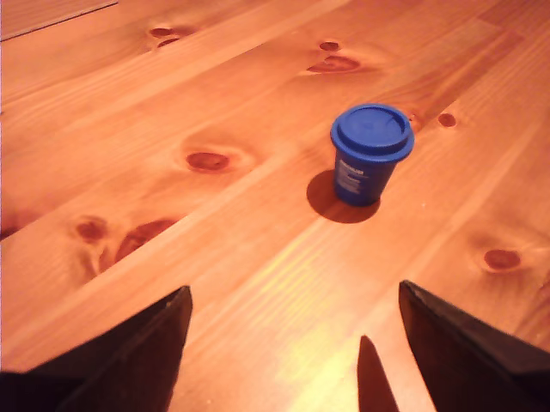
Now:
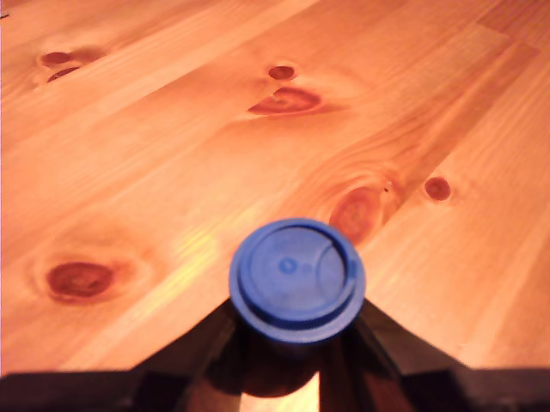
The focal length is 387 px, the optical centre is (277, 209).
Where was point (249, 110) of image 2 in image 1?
[308, 69]
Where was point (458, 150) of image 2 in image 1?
[462, 98]
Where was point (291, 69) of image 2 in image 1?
[336, 44]
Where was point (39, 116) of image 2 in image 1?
[157, 68]
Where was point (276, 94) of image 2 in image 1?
[326, 60]
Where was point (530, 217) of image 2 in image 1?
[512, 138]
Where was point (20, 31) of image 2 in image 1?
[128, 12]
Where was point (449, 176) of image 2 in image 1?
[455, 113]
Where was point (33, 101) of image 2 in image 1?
[151, 59]
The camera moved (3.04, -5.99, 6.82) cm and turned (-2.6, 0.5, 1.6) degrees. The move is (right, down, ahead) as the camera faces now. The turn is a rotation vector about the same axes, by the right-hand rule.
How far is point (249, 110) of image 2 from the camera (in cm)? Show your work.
Same point in image 1: (308, 69)
Lens distortion: small
Without the rotation = (308, 69) rotated by (2.6, -0.5, -1.6) degrees = (301, 48)
Parallax in y = 48 - 110 = -62 px
Pixels from centre = 48 - 209 = -161 px
Depth = (focal length · move down - pixels from centre · move ahead) / parallax = (387 · (-5.99) - (-161) · 6.82) / (-62) = (-2318.13 - (-1098.02)) / (-62) = -1220.11 / (-62) = 19.7 cm
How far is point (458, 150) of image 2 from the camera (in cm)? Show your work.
Same point in image 1: (462, 98)
Lens distortion: small
Without the rotation = (462, 98) rotated by (2.6, -0.5, -1.6) degrees = (457, 74)
Parallax in y = 74 - 150 = -76 px
Pixels from centre = 74 - 209 = -135 px
Depth = (focal length · move down - pixels from centre · move ahead) / parallax = (387 · (-5.99) - (-135) · 6.82) / (-76) = (-2318.13 - (-920.7)) / (-76) = -1397.43 / (-76) = 18.4 cm
